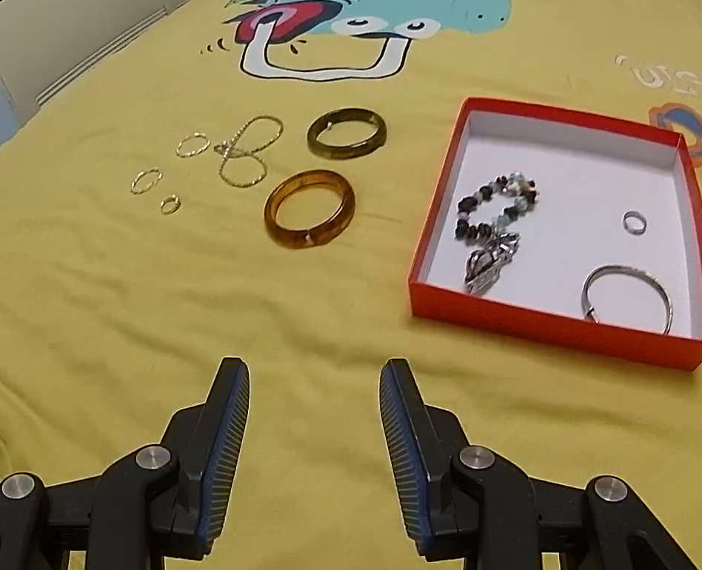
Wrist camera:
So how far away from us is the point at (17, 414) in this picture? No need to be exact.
283 mm

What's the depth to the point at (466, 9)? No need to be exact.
605 mm

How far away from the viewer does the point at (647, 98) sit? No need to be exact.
403 mm

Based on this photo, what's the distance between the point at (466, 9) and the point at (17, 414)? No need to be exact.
771 mm

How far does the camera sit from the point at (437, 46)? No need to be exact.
510 mm

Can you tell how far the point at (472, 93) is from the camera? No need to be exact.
431 mm

